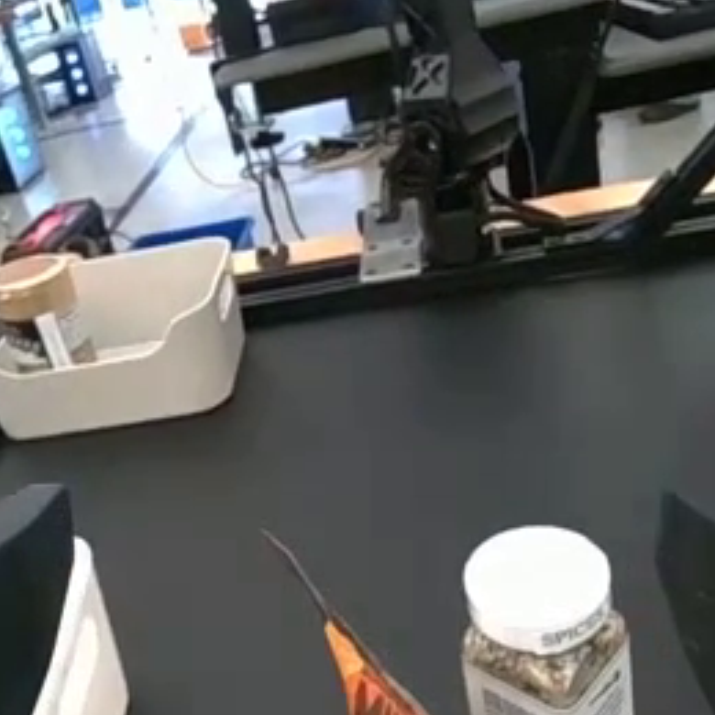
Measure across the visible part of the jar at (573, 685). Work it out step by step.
Real size ≈ 5.2 cm
Edges: (469, 691), (631, 682)
Size in the image = sqrt((631 - 469)^2 + (691 - 682)^2) = 162 px
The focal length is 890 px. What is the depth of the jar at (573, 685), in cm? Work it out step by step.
Distance = focal length * real size / size in the image = 890 * 5.2 / 162 = 28.6 cm
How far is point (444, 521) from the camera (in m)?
0.477
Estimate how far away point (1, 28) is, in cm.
486.4
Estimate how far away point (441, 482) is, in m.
0.506
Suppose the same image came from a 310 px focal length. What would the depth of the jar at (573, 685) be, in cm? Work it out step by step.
Distance = focal length * real size / size in the image = 310 * 5.2 / 162 = 10.0 cm
